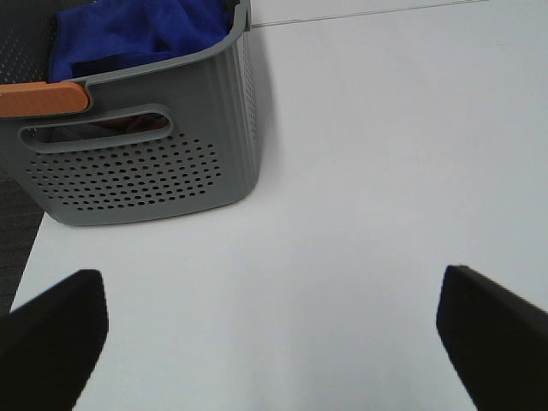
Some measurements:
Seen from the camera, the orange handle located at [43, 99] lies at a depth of 30.1 cm.
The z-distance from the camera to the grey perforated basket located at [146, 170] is 38.2 cm.
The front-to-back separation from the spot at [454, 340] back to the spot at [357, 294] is 26.4 cm.
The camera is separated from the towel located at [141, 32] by 53.0 cm.
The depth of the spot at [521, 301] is 9.6 cm.
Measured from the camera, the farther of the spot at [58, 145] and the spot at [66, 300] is the spot at [58, 145].
